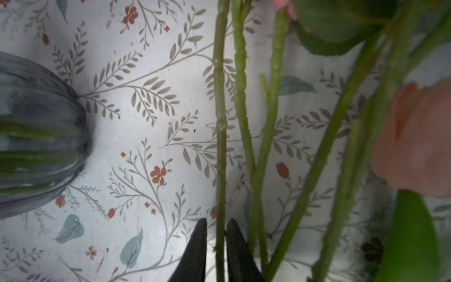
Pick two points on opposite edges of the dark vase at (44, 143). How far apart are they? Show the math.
Physical size ~ 9.2 cm
Edge pixels: (44, 68), (44, 204)
Apparent size = 204 - 68 = 136 px
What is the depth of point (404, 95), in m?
0.065
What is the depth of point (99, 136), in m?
0.126
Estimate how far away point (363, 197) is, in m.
0.088
